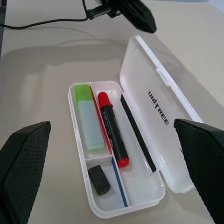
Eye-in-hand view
A ruler laid along the small black block at column 98, row 179 would read about 3.3 cm.
The small black block at column 98, row 179 has a width of 1.7 cm.
From the lens, the red marker at column 112, row 129 is about 25.6 cm away.
Measured from the camera, the closer of the small black block at column 98, row 179 and the black strip at column 137, row 133 is the small black block.
